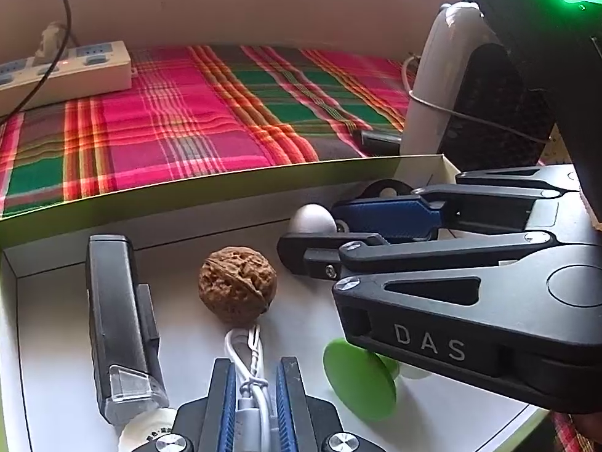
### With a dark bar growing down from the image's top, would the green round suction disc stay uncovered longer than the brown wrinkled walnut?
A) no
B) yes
B

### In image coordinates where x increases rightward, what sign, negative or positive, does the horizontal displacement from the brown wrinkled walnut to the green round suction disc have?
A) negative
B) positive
B

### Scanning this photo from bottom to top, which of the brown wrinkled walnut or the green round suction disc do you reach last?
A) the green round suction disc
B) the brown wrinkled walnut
B

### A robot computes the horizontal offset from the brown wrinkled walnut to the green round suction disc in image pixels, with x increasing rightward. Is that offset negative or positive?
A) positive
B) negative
A

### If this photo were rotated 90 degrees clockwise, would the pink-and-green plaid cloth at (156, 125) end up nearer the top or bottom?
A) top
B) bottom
A

